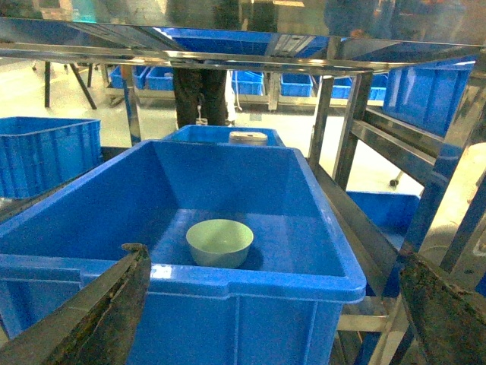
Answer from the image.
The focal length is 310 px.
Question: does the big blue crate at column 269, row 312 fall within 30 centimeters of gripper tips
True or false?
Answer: true

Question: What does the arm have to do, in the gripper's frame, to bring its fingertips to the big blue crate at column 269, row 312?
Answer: 0.8 centimeters right, 16.3 centimeters down, 10.6 centimeters forward

